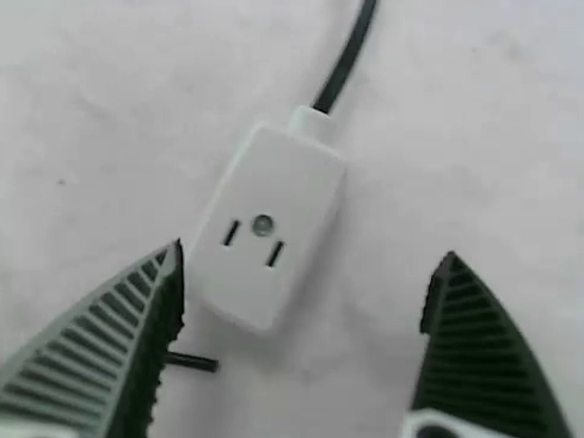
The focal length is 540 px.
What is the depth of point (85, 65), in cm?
17.3
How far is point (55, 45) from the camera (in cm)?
17.6
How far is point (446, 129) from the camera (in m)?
0.148
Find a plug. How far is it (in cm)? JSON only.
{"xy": [270, 213], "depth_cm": 13.4}
